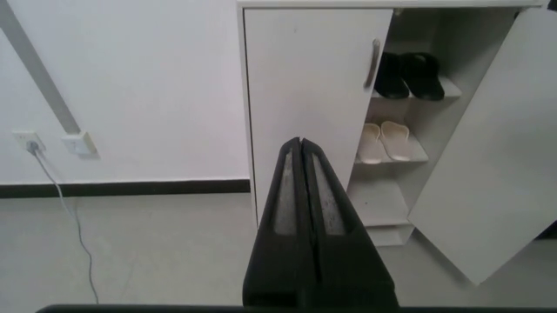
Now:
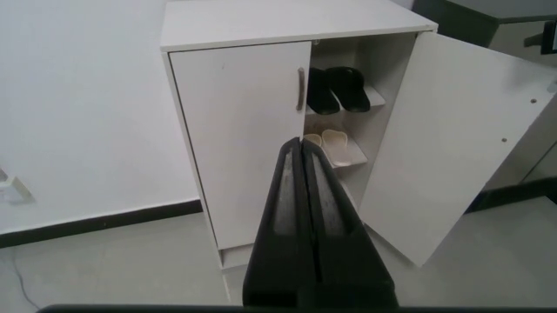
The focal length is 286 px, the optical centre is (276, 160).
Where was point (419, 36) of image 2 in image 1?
[521, 13]
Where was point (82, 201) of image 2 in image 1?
[138, 164]
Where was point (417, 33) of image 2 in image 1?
[519, 10]
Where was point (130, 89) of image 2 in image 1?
[197, 58]
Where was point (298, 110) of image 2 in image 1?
[366, 88]
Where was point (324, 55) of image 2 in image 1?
[399, 39]
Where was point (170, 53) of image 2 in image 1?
[245, 9]
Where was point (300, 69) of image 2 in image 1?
[376, 42]
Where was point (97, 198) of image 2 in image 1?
[152, 163]
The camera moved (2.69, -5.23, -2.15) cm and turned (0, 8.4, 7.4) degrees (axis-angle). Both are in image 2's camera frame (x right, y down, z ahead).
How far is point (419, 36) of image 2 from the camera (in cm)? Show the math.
Same point in image 1: (521, 13)
Lens distortion: small
Without the rotation = (521, 13) rotated by (0, -8.4, -7.4) degrees = (438, 3)
Shift in y = 3 - 36 = -33 px
Pixels from centre = 3 - 160 = -157 px
Depth = (focal length * move down - pixels from centre * move ahead) / shift = (286 * (-5.23) - (-157) * (-2.15)) / (-33) = (-1495.78 - 337.55) / (-33) = -1833.33 / (-33) = 55.6 cm
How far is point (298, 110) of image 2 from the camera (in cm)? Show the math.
Same point in image 1: (366, 88)
Lens distortion: small
Without the rotation = (366, 88) rotated by (0, -8.4, -7.4) degrees = (312, 82)
Shift in y = 82 - 110 = -28 px
Pixels from centre = 82 - 160 = -78 px
Depth = (focal length * move down - pixels from centre * move ahead) / shift = (286 * (-5.23) - (-78) * (-2.15)) / (-28) = (-1495.78 - 167.7) / (-28) = -1663.48 / (-28) = 59.4 cm
